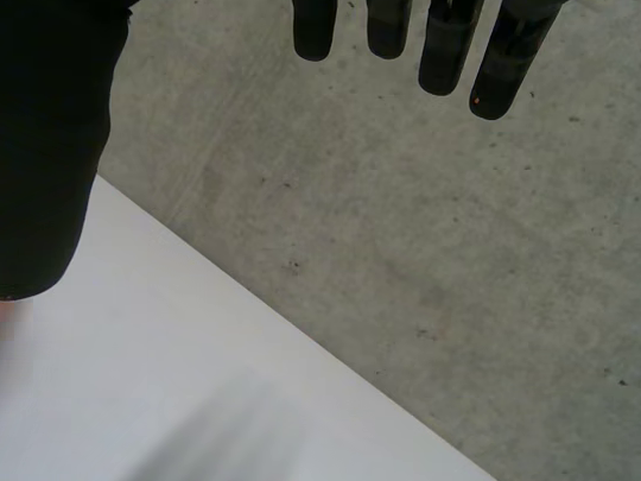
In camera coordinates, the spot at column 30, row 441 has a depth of 30.3 cm.
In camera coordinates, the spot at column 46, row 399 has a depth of 33.7 cm.
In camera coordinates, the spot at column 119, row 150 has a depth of 74.5 cm.
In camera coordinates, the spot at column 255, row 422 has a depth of 45.8 cm.
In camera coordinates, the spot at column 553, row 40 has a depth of 58.2 cm.
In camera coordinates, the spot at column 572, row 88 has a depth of 58.4 cm.
